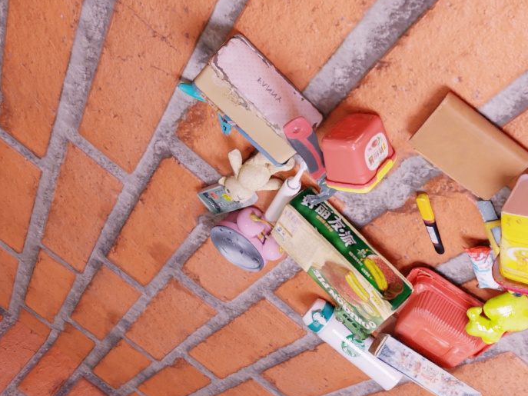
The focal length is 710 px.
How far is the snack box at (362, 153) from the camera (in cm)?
93.8
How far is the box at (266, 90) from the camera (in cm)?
95.8
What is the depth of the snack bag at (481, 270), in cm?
103.5
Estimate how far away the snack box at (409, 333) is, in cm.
128.8
